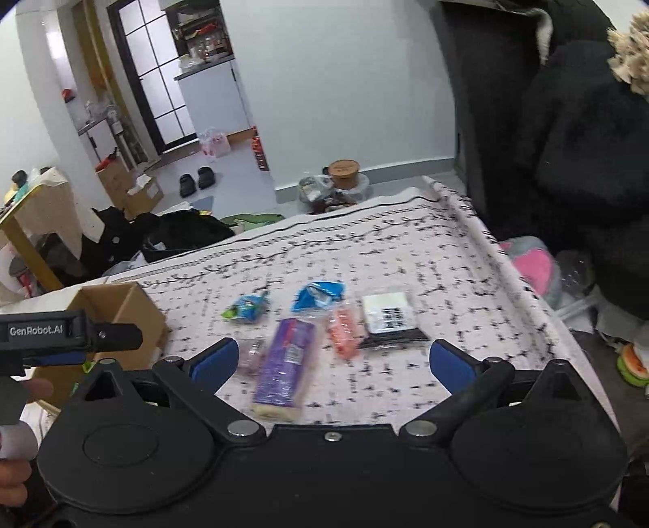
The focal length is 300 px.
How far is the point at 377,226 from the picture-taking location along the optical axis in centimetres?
44.2

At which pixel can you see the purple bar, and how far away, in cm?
(284, 366), 29.4 cm

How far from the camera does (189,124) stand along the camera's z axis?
8.694 ft

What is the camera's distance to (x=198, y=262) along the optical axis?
0.49 metres

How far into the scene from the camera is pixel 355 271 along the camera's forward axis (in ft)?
1.28

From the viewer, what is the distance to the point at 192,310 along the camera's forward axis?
414 mm

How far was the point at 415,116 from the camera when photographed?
1256mm

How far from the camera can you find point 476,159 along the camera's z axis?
316 millimetres

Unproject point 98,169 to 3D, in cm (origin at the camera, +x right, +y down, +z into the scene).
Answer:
(-159.6, -66.0, 151.5)

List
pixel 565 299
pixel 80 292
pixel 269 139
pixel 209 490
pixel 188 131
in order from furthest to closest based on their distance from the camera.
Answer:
pixel 188 131, pixel 269 139, pixel 80 292, pixel 565 299, pixel 209 490

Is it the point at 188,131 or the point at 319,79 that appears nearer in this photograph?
the point at 319,79

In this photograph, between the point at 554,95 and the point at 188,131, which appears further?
the point at 188,131

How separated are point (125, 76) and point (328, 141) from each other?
8.651 ft

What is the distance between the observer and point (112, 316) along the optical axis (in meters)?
0.39

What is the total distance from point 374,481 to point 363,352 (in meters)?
0.28

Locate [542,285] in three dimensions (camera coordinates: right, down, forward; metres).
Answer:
(0.228, 0.020, 0.275)

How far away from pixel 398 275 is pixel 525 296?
0.531 feet

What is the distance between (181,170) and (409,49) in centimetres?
202.1
